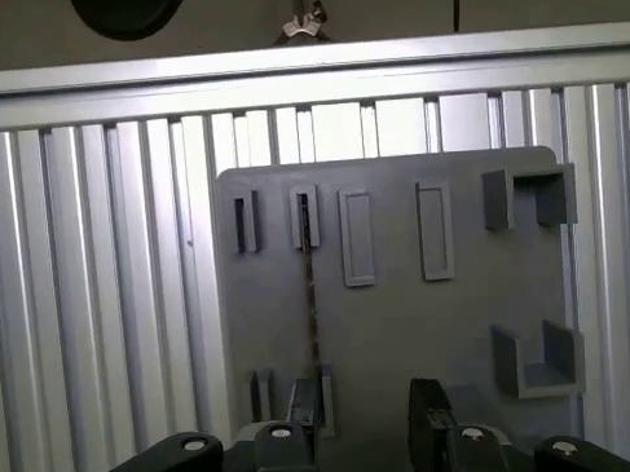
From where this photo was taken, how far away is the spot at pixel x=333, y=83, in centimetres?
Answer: 31.3 centimetres
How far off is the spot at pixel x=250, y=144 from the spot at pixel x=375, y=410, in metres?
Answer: 0.180 metres
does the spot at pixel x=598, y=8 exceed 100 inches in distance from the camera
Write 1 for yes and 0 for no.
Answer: 0
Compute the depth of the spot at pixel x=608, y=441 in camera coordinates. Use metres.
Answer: 0.320 metres
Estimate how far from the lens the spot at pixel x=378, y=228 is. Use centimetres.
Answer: 30.7 centimetres
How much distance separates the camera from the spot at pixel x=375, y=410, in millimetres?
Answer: 312 millimetres
